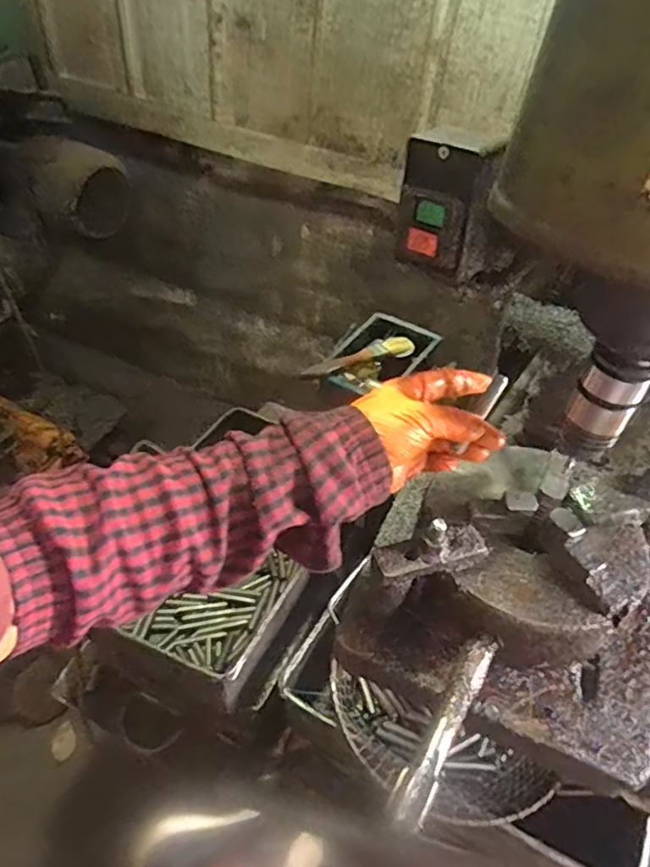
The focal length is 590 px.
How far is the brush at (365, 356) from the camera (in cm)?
71.3
